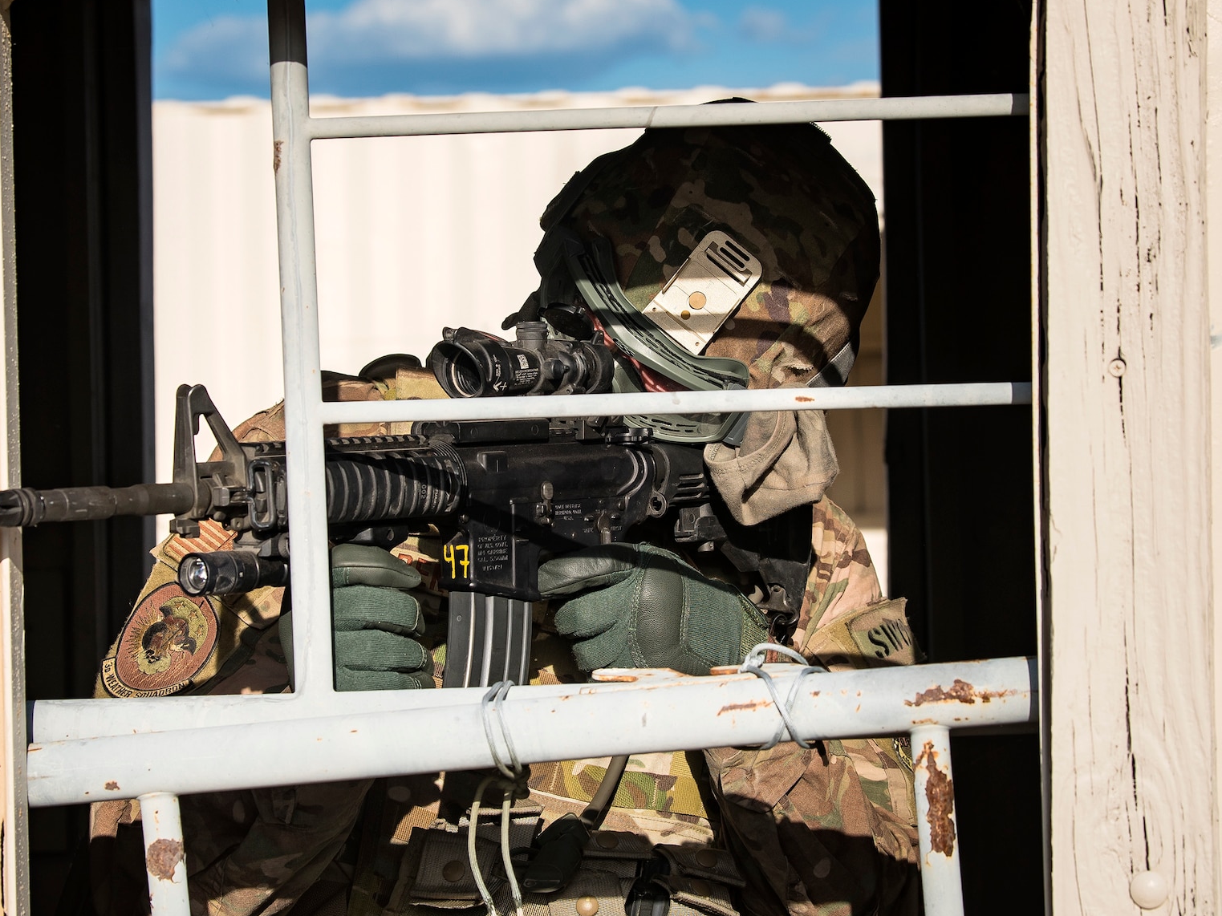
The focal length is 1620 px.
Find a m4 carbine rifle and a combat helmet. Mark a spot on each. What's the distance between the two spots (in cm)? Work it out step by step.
M4 carbine rifle: pixel (437, 497), depth: about 119.7 cm
Combat helmet: pixel (713, 263), depth: about 134.8 cm
Gap across the image: about 30.2 cm
Depth gap = 134.8 - 119.7 = 15.1 cm
Straight-line distance = sqrt(gap across the image^2 + depth gap^2) = sqrt(30.2^2 + 15.1^2) = 33.8 cm
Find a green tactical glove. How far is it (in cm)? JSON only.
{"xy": [647, 611], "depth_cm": 126.8}
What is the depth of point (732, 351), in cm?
135.0
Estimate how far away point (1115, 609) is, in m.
0.831
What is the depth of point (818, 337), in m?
1.375
